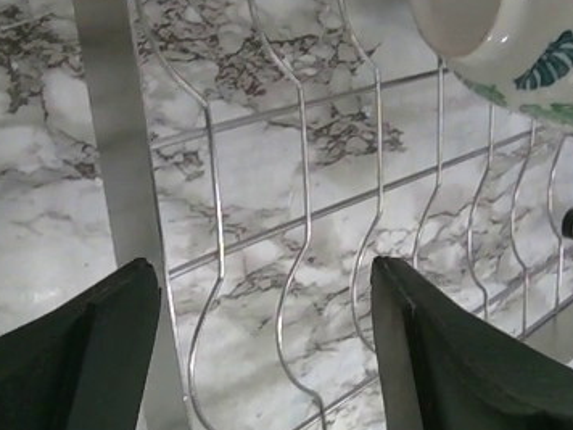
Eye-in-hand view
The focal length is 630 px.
Tell me the distance from the viewpoint to the spot at pixel 379,107. No need to be exact. Reply in plain English.
Answer: I'd say 30 cm.
Is the camera more than 40 cm away from the spot at pixel 379,121?
Answer: no
What's the camera's distance to the spot at pixel 78,118? No need to be exact. Reply in plain English.
Answer: Roughly 21 cm from the viewpoint.
Please identify which of the spot at pixel 240,200 and the spot at pixel 538,347 is nearest the camera. Reply in plain English.
Answer: The spot at pixel 240,200 is closest.
